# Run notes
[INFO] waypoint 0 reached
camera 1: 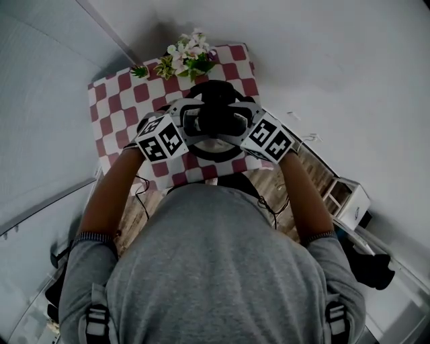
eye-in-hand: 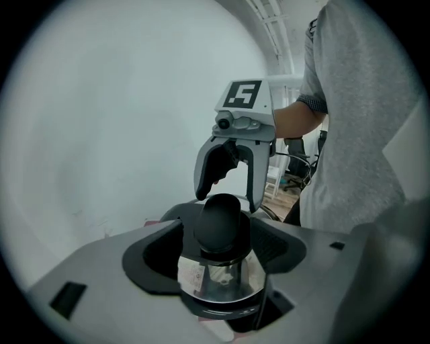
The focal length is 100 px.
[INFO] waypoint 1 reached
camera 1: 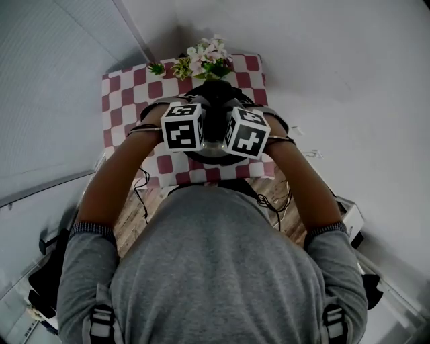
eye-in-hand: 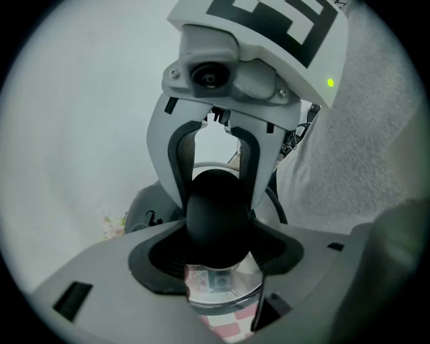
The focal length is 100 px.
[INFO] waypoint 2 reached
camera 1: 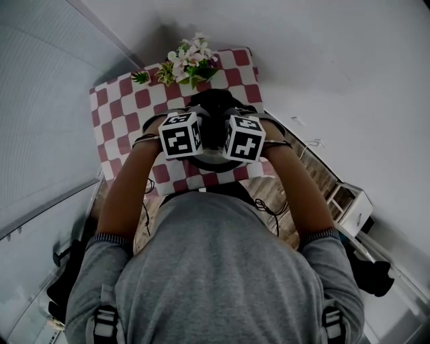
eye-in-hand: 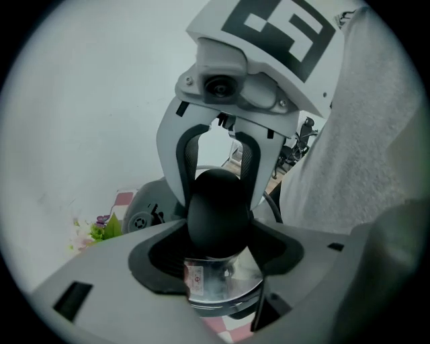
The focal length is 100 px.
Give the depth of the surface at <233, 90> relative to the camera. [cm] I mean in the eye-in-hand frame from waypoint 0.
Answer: It's about 13.2 cm away.
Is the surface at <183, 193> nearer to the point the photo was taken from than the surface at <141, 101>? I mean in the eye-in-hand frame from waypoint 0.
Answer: no
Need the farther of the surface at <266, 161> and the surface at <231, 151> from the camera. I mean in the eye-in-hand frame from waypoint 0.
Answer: The surface at <231, 151> is further.
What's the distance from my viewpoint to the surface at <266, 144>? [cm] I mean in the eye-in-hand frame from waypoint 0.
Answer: About 12.4 cm from the camera.
